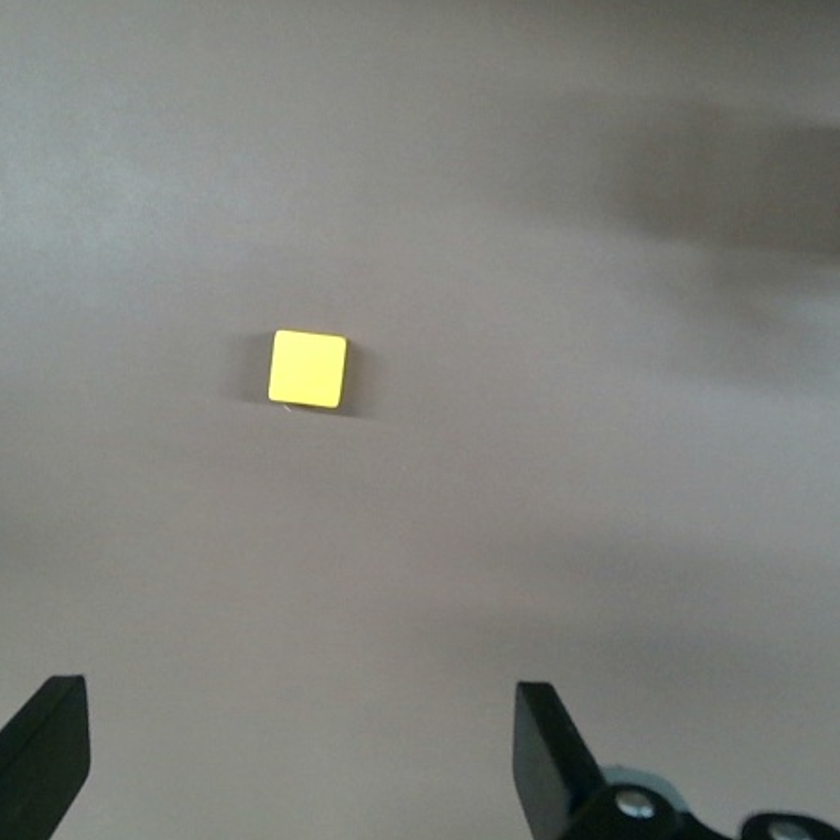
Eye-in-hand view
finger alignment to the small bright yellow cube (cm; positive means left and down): (2.0, -7.3)
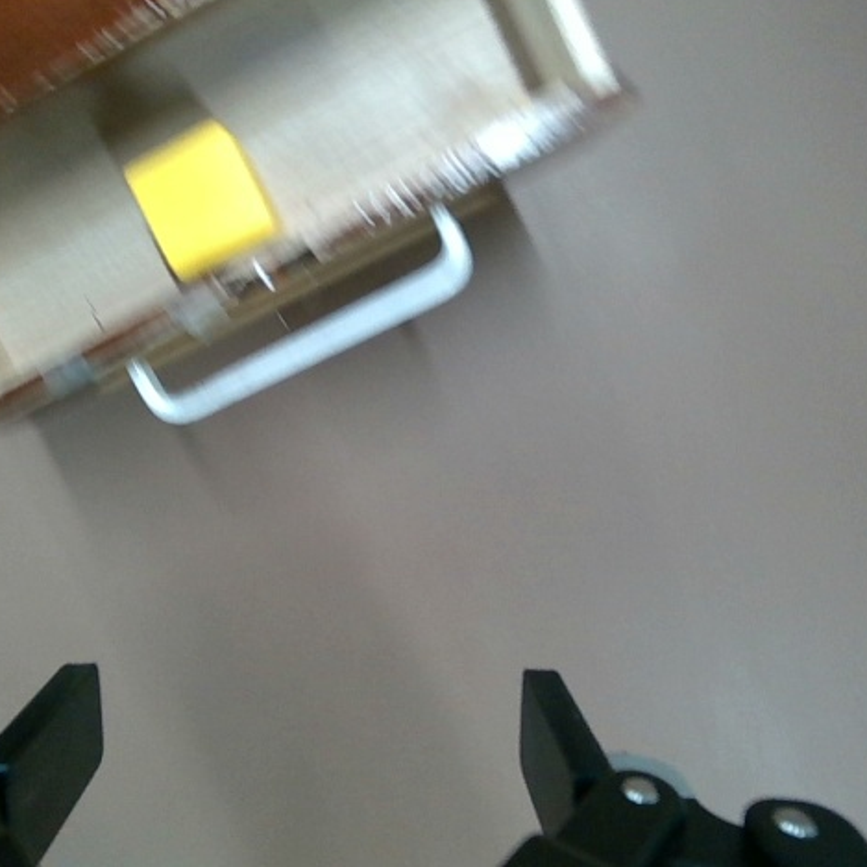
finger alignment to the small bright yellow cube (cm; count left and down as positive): (5.9, -14.3)
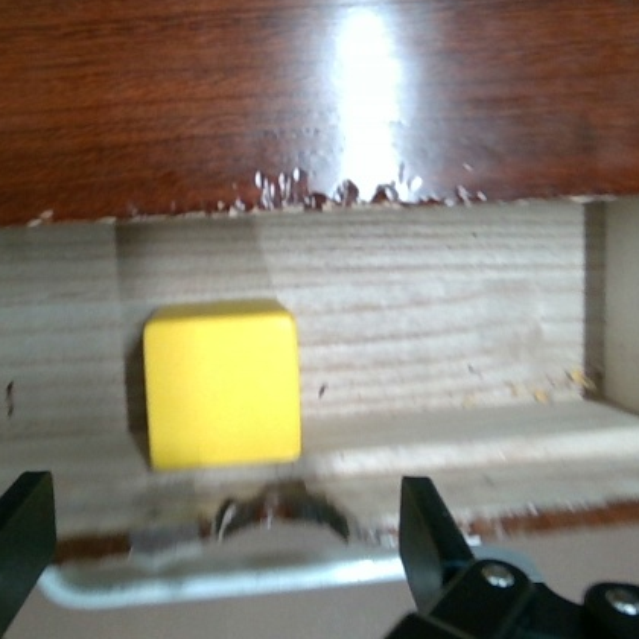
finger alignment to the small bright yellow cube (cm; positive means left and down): (0.5, -3.0)
